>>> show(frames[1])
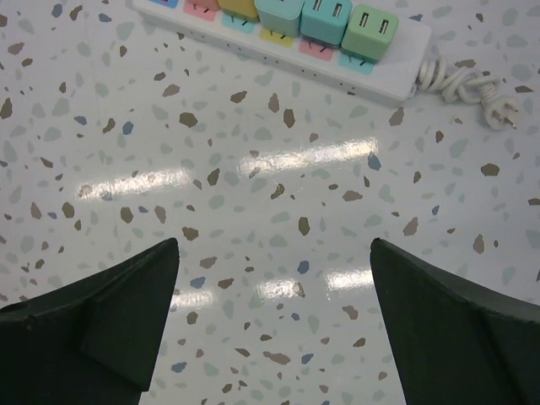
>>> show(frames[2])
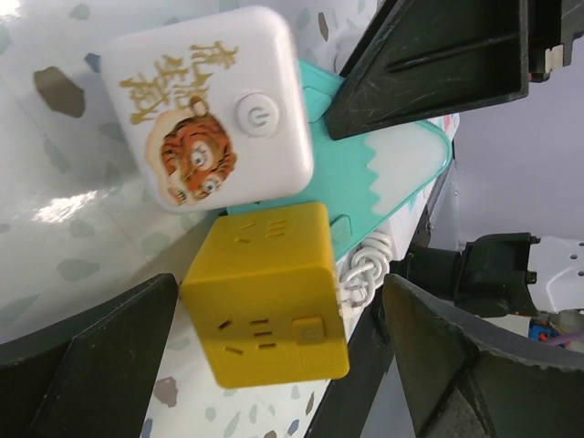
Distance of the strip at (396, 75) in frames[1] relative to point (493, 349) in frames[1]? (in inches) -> 12.2 inches
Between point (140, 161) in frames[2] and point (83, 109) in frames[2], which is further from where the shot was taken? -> point (83, 109) in frames[2]
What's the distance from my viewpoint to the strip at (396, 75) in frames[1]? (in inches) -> 12.7 inches
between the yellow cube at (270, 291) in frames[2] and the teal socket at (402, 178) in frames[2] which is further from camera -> the teal socket
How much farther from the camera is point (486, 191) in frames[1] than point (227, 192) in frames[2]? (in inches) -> 9.3 inches
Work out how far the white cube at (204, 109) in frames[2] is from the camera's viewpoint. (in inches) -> 4.1 inches
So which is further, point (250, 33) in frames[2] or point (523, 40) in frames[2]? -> point (523, 40) in frames[2]
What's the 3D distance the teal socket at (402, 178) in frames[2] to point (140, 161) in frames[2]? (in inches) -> 4.7 inches
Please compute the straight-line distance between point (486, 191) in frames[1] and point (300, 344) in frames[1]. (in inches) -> 10.3 inches
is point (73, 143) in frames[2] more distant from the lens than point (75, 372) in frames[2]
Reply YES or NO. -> YES
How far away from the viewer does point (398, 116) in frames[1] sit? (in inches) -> 14.0 inches
